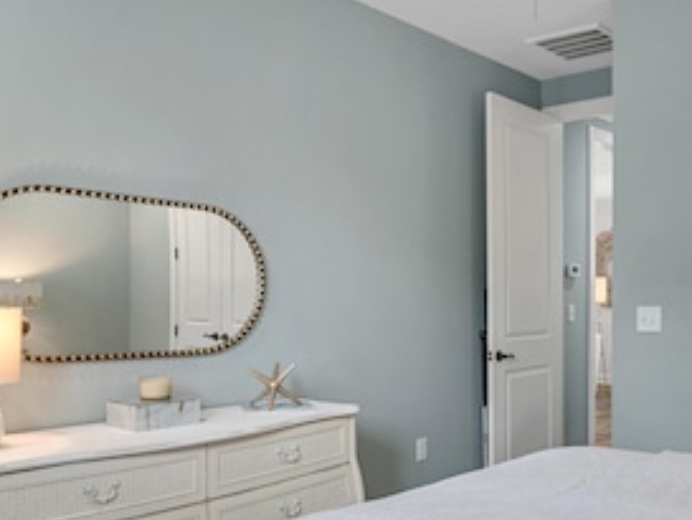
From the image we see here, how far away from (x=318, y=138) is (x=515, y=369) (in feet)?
5.75

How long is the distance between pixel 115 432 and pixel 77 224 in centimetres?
75

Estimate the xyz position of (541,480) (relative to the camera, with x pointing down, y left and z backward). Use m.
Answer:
(0.53, -0.47, -1.73)

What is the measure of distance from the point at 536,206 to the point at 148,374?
2574 millimetres

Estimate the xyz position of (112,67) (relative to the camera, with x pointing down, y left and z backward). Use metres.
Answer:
(-0.68, 0.81, -3.02)

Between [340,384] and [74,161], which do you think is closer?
[74,161]

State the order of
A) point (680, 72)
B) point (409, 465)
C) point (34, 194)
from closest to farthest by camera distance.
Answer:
point (34, 194) → point (680, 72) → point (409, 465)

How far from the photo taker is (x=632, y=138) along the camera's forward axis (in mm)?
3448

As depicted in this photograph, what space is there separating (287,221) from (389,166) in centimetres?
74

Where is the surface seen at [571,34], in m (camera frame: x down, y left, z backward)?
(-1.20, -1.23, -4.06)

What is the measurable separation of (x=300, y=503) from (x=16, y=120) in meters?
1.64

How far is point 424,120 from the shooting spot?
4195 millimetres

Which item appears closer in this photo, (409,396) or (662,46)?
(662,46)

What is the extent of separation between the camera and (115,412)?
275 cm

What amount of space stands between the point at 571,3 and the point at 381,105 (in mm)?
1055

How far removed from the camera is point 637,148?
3425 mm

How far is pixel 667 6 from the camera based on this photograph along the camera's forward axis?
133 inches

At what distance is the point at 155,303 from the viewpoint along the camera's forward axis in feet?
10.0

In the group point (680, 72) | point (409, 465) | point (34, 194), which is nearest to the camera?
point (34, 194)

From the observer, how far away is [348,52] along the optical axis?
384cm

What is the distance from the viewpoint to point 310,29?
3684 mm

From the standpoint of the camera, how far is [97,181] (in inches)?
116

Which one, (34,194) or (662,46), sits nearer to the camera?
(34,194)
